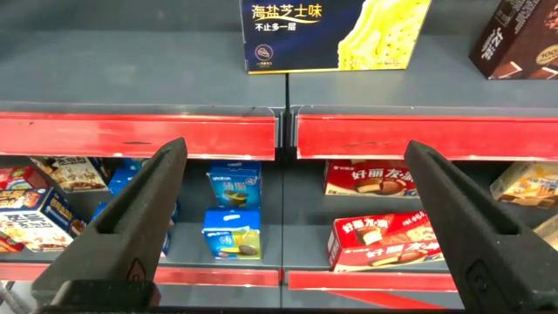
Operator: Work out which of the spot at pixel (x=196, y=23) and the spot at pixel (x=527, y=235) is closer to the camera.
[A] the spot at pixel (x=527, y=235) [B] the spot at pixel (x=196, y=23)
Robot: [A]
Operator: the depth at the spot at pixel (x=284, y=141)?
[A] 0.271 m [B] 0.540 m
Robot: [A]
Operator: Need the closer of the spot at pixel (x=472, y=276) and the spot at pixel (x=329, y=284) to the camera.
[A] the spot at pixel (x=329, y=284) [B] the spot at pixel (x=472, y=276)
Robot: [B]
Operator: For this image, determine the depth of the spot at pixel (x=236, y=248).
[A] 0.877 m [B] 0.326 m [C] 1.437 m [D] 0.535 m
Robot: [D]
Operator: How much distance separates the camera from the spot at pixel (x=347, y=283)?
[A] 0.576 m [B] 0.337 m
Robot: [A]
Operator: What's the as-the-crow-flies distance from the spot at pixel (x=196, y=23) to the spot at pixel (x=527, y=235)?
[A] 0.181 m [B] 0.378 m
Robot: [B]
